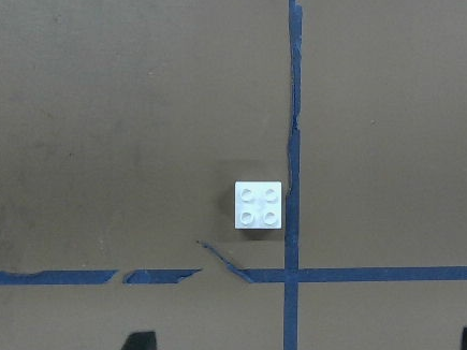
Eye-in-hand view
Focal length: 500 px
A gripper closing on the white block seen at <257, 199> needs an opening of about 3.0 cm.
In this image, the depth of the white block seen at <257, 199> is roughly 33.7 cm.
